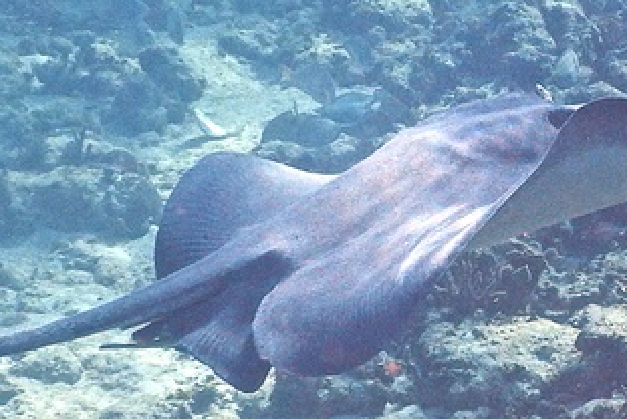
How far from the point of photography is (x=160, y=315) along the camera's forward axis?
14.4 feet

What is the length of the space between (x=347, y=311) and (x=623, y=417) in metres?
1.98

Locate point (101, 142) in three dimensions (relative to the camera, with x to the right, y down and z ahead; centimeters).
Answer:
(-301, -96, 1233)

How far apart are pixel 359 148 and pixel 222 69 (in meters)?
4.16

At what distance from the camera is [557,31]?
12724mm

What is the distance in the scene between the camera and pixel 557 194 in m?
4.23

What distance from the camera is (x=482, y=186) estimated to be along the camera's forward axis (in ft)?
15.5

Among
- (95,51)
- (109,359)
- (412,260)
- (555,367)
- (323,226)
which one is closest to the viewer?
(412,260)

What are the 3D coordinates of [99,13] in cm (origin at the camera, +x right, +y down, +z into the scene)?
(-369, -339, 1499)

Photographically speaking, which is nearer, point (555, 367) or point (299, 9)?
point (555, 367)

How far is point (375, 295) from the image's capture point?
4.00 meters

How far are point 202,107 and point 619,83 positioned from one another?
19.4 ft

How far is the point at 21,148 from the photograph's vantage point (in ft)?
39.6

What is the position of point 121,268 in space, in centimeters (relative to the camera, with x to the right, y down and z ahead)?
(-218, 68, 986)

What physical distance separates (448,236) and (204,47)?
37.2 feet

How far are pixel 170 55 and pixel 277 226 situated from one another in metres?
9.26

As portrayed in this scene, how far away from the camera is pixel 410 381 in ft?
21.9

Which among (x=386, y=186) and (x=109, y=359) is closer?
(x=386, y=186)

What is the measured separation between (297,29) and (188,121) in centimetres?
295

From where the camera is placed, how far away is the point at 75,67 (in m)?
13.6

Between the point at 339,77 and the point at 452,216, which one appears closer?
the point at 452,216

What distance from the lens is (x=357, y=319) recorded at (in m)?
3.95

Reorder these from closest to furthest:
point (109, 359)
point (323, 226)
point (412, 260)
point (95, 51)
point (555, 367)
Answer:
point (412, 260), point (323, 226), point (555, 367), point (109, 359), point (95, 51)
